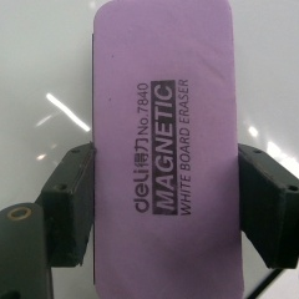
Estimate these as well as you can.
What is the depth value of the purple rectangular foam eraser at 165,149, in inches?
The camera is 3.3 in from the purple rectangular foam eraser at 165,149.
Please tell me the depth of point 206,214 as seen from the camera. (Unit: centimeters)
Close to 8.4 cm.
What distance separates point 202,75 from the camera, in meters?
Its depth is about 0.087 m.
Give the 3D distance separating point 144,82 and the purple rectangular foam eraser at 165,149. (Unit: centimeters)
approx 2.3 cm
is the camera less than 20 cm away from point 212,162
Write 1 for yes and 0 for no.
1
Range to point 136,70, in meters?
Estimated at 0.089 m.
